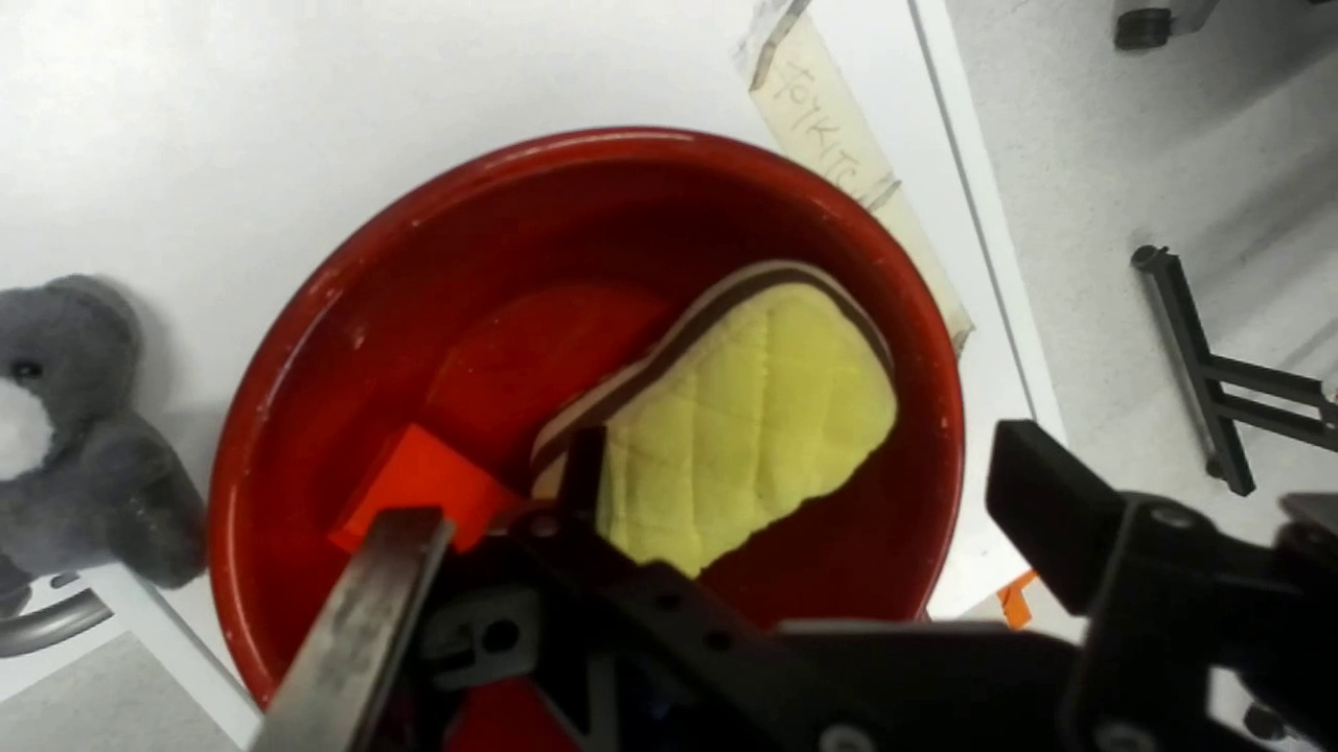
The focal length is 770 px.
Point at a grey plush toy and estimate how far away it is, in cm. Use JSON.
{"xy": [85, 440], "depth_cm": 14.7}
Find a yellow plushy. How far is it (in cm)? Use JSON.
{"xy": [754, 385], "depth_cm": 15.5}
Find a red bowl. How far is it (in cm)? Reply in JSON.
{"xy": [586, 151], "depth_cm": 13.9}
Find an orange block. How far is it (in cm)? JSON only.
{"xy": [417, 485], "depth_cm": 17.1}
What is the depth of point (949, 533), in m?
0.182
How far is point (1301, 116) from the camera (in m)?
1.338
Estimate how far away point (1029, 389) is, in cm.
24.7
